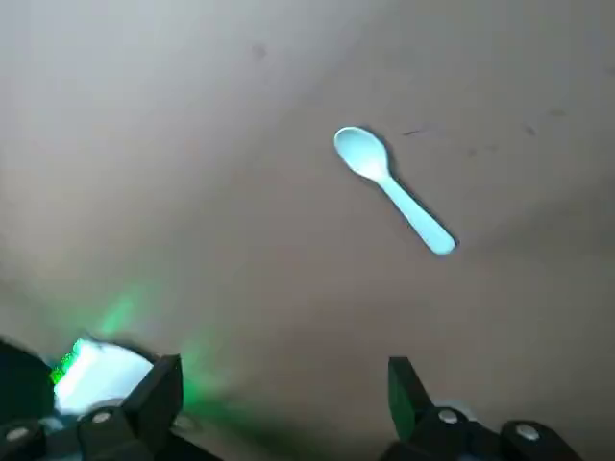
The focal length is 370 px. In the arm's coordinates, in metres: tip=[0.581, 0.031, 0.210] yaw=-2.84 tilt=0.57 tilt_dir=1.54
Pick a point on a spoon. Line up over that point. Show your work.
Spoon: at (359, 148)
Where the gripper would land: (348, 154)
Offset right in the image ~ 0.009 m
Offset up in the image ~ 0.007 m
Image right, in the arm's axes = (cos(yaw), sin(yaw)) = (cos(-2.84), sin(-2.84)) = (-0.955, -0.297)
Image up, in the arm's axes = (-sin(yaw), cos(yaw)) = (0.297, -0.955)
Move = offset right * image right + offset up * image up = 0.009 * (-0.955, -0.297) + 0.007 * (0.297, -0.955) = (-0.007, -0.009) m
Target = tip + move = (0.581, 0.031) + (-0.007, -0.009) = (0.574, 0.022) m
Length of the move = sqrt((-0.007)**2 + (-0.009)**2) = 0.011 m
Lined up before moving (within 0.02 m)? 0.011 < 0.02, so yes
